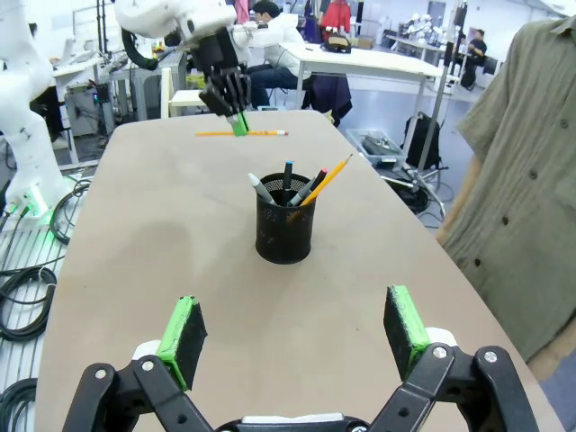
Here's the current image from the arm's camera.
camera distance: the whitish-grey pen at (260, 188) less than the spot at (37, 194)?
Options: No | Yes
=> Yes
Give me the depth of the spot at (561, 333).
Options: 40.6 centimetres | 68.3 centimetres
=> 40.6 centimetres
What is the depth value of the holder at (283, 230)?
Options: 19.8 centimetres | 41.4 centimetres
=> 41.4 centimetres
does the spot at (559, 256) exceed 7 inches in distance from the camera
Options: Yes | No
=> Yes
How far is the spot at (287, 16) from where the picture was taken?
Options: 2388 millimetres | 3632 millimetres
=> 2388 millimetres
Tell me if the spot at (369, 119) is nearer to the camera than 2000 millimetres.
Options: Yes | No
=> No
